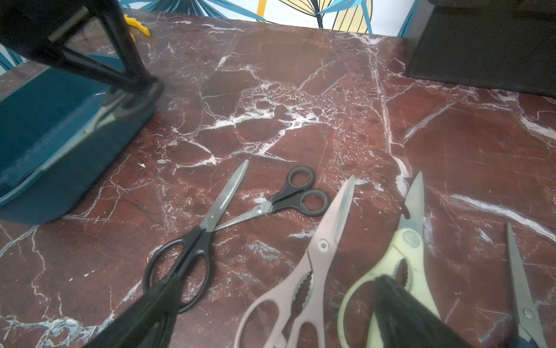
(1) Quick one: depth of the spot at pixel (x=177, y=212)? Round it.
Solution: 10 in
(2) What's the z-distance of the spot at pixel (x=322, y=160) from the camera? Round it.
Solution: 11 in
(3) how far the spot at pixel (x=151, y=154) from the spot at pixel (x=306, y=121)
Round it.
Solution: 9 in
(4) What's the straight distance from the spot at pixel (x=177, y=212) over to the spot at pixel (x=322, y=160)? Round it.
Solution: 8 in
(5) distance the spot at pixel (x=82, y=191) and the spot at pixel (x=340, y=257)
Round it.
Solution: 13 in
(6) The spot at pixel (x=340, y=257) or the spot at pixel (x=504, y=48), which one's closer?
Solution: the spot at pixel (x=340, y=257)
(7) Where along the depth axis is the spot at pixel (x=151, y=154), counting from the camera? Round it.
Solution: 11 in
